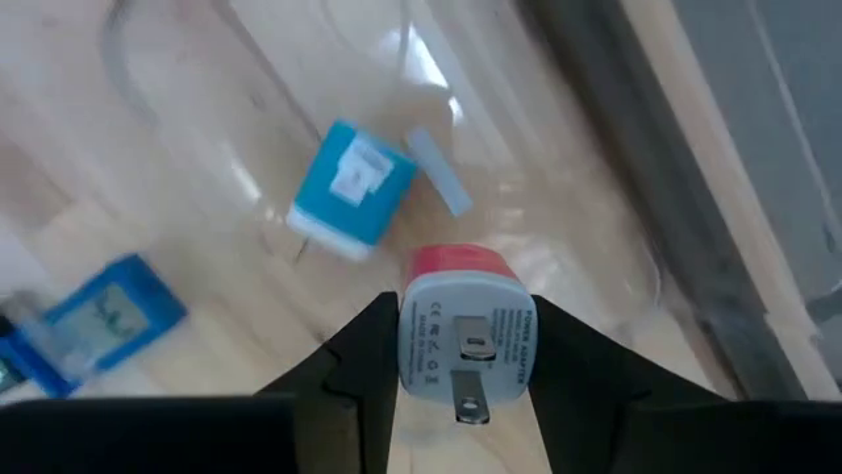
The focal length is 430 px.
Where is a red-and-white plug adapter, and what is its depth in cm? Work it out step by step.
Pixel: (463, 339)
Edge pixels: (398, 330), (535, 337)
Size in pixels = √((535 - 398)² + (337 - 330)²) = 137 px
True size ≈ 2.9 cm
Depth = focal length × true size / size in pixels = 430 × 2.9 / 137 = 9.1 cm
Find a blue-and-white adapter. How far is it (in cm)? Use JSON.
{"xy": [350, 188], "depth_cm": 13.8}
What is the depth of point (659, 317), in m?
0.19
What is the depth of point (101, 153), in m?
0.17
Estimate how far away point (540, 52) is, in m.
0.16
